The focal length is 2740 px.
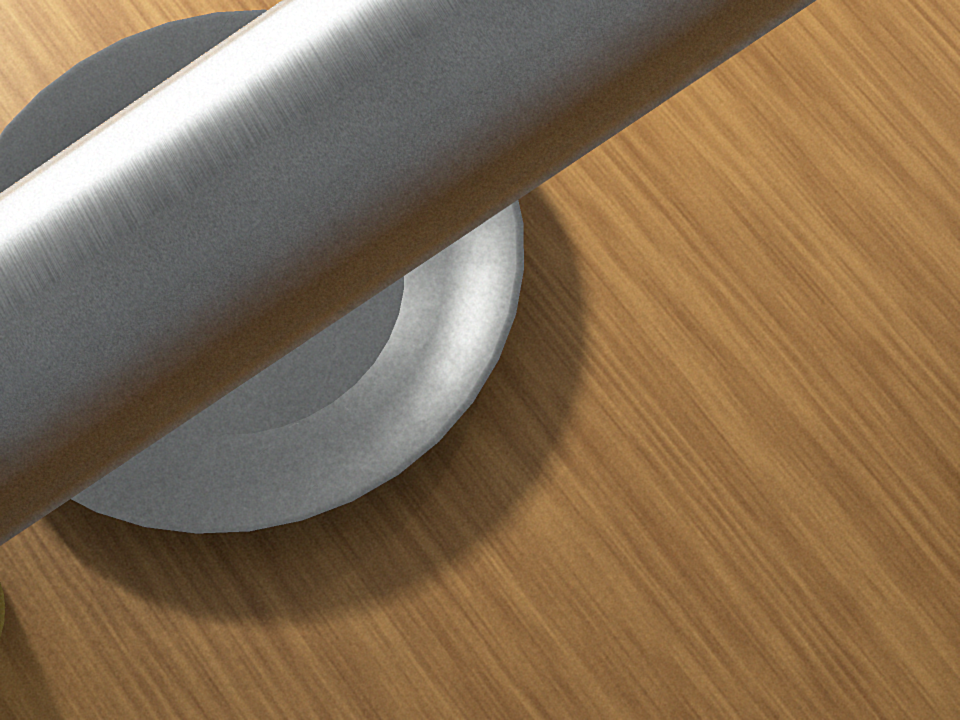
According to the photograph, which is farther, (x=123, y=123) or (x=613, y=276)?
(x=613, y=276)

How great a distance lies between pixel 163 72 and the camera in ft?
3.372

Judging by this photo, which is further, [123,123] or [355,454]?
[355,454]

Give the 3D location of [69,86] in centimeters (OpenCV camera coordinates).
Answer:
(-15.3, -10.2, 102.2)

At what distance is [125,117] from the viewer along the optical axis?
539 mm

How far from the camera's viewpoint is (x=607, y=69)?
52.2cm

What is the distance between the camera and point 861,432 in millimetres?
959

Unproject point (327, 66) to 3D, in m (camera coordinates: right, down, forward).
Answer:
(-0.029, -0.056, 0.522)

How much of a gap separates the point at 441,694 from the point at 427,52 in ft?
1.470

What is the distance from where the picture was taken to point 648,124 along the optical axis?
1019 mm

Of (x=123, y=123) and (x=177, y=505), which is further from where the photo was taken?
(x=177, y=505)

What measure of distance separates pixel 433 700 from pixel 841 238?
0.225 metres

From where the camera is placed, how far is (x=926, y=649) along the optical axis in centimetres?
92.4

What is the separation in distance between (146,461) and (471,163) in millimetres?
461

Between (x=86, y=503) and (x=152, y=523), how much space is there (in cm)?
2.5

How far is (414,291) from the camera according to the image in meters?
0.992

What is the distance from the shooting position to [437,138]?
0.522 m

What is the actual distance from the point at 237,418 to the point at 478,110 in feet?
1.543

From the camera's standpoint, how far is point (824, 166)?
1005 mm

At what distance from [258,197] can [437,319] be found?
46.0cm

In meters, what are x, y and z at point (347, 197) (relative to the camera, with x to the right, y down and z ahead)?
(-0.025, -0.031, 0.524)
